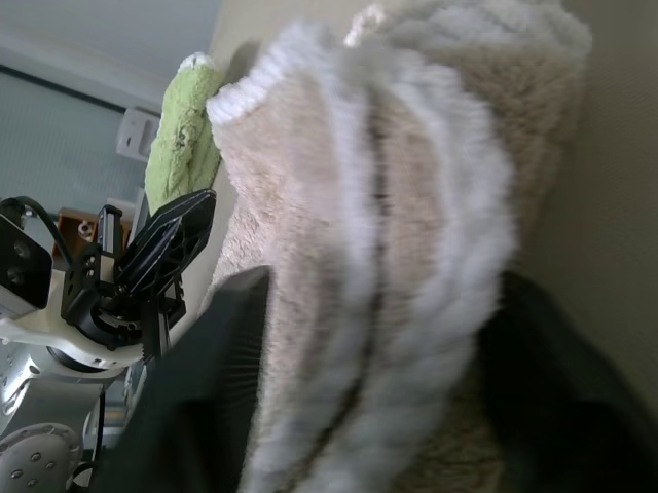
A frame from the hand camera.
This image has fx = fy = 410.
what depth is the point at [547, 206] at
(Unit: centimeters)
About 8.4 cm.
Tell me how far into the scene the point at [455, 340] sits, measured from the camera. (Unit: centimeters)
Estimated at 7.0 cm.
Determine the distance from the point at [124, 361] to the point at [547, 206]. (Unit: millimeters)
I get 225 mm.
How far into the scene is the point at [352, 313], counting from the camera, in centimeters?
Maybe 7.9 cm.
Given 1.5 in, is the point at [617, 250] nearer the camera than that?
No.
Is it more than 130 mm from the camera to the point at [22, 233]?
Yes.
